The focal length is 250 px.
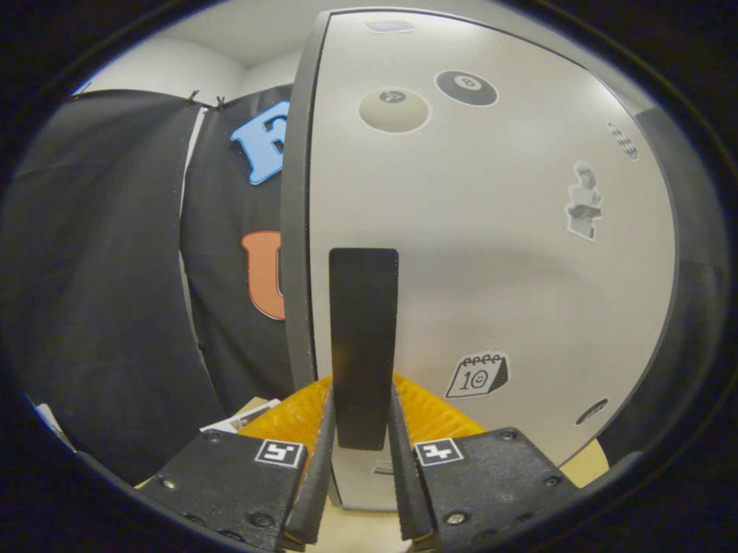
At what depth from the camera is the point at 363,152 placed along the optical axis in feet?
0.45

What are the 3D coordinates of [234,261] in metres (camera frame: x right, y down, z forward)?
(-0.420, -0.058, 0.707)

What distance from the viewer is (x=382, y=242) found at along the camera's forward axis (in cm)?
14.2

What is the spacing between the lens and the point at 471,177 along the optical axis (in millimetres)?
131

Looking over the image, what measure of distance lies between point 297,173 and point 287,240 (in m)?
0.05

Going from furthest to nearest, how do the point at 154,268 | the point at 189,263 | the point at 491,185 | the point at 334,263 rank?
the point at 189,263
the point at 154,268
the point at 491,185
the point at 334,263

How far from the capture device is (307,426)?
0.08 meters

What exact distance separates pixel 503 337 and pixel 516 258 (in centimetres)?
5.8

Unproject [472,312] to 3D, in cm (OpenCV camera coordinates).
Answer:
(6.3, 2.4, 14.3)

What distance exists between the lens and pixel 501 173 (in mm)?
128

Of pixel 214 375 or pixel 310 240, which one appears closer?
pixel 310 240

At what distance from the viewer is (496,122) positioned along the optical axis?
12.1 cm

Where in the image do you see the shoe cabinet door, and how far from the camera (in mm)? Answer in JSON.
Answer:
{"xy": [494, 253], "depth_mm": 136}

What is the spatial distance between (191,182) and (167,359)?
2.459 ft

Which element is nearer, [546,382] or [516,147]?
[516,147]

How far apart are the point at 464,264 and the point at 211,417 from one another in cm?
110.3

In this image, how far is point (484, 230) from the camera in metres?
0.14

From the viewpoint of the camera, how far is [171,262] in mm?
675
